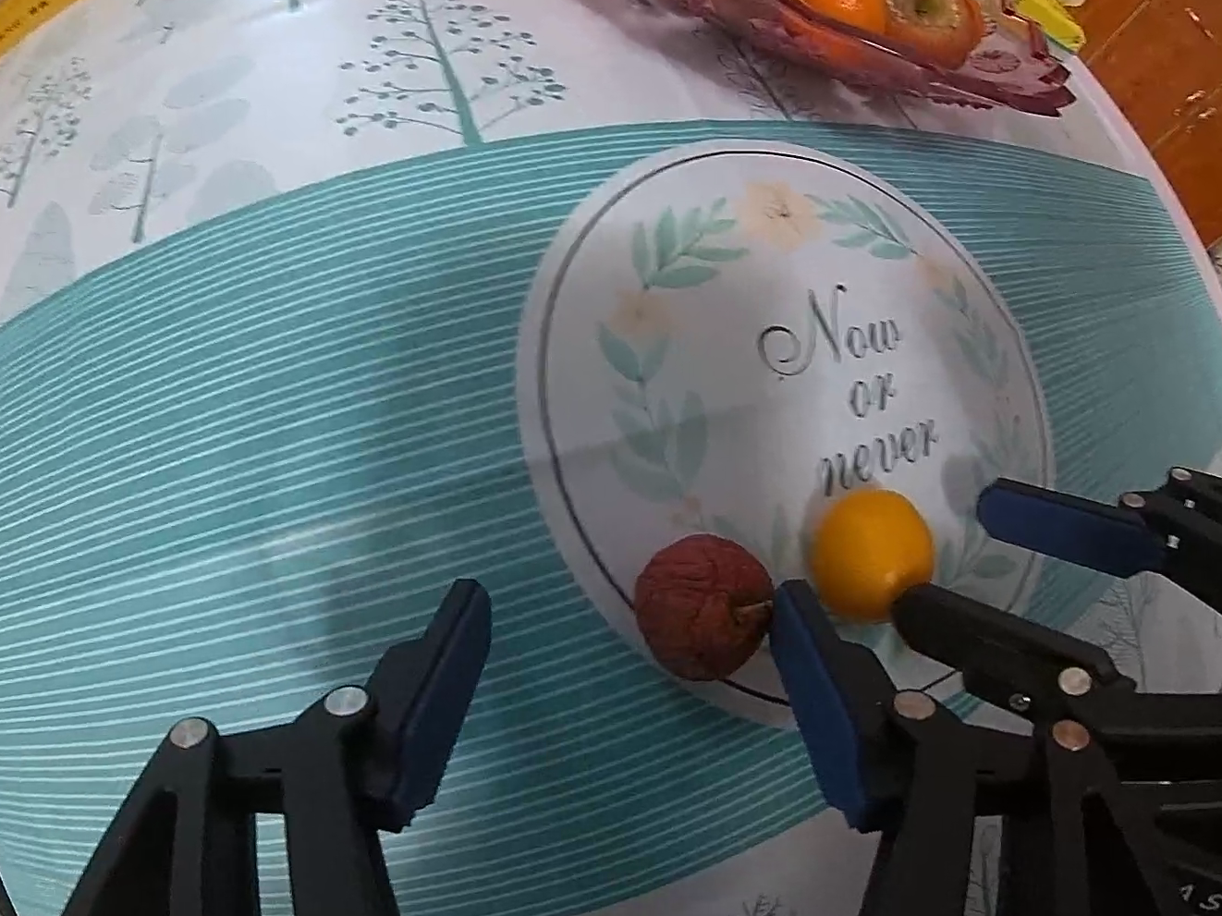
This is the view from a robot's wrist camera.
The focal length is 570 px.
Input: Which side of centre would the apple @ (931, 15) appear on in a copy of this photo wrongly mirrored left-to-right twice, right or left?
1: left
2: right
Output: 2: right
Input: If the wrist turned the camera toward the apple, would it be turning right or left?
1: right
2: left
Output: 1: right
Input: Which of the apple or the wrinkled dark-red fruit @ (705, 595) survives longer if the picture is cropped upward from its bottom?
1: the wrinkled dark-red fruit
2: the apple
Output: 2: the apple
